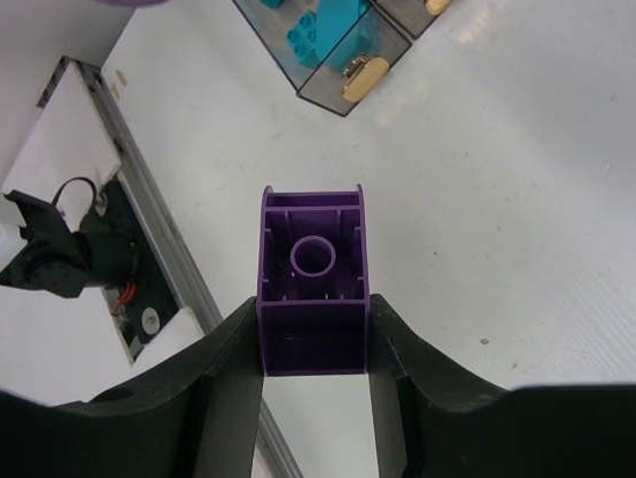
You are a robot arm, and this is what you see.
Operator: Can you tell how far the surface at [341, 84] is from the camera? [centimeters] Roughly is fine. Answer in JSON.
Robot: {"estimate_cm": 34}
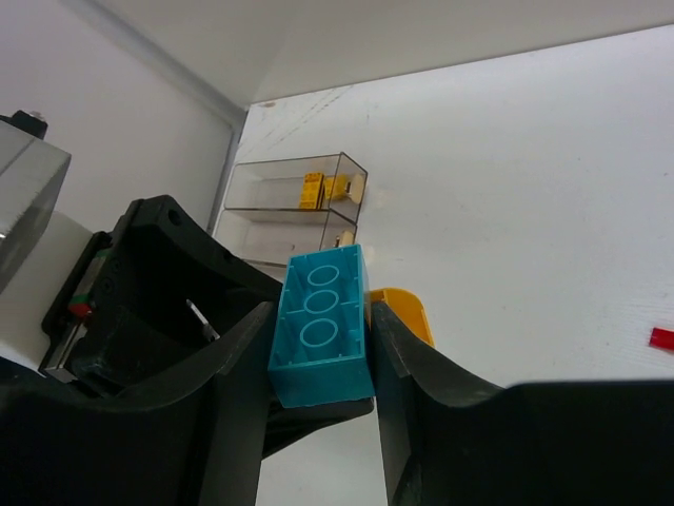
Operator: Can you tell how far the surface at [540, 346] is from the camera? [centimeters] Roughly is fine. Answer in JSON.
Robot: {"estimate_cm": 41}
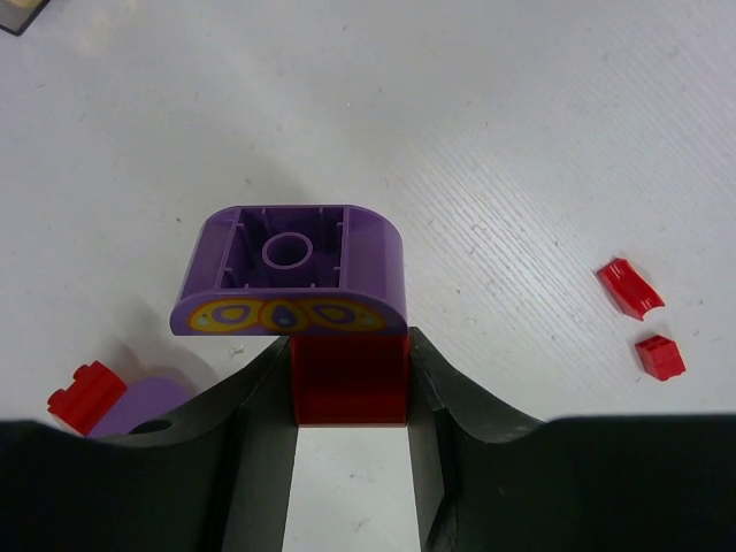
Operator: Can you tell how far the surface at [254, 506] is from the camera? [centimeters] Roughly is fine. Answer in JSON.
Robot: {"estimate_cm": 8}
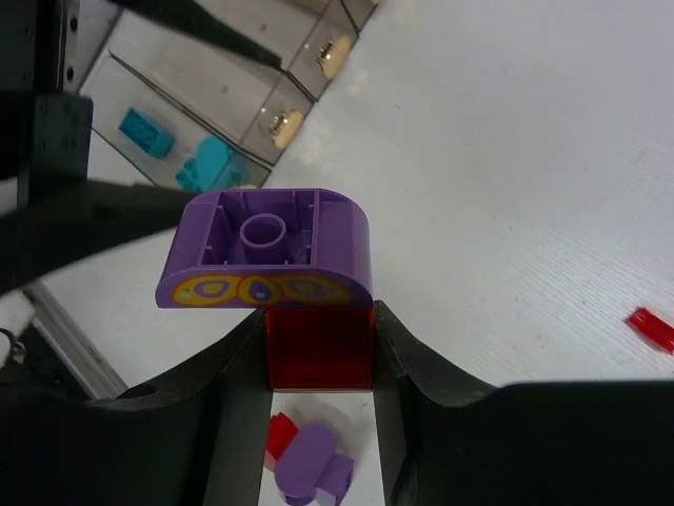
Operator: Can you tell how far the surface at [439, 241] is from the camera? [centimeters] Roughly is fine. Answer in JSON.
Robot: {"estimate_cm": 37}
